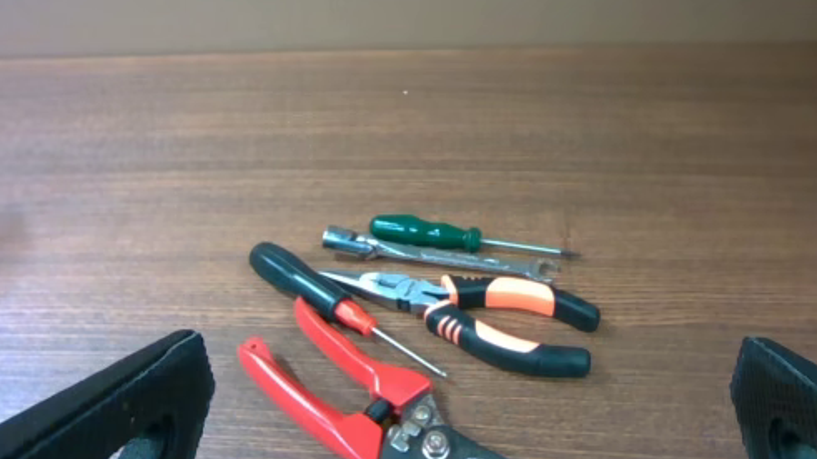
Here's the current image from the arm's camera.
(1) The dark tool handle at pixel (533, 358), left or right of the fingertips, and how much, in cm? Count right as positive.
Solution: 3.0
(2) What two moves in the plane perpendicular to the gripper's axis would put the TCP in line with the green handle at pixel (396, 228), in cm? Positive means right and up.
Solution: -4.9, -11.0
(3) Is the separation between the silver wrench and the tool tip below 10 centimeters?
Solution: No.
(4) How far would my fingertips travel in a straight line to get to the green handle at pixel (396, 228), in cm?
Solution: 25.3
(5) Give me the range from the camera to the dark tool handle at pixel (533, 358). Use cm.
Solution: 26.9
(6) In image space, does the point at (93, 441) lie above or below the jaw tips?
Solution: Below.
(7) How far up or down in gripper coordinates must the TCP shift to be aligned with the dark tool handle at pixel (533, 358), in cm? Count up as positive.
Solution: -13.0
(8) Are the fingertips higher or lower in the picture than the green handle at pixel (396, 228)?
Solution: Lower.
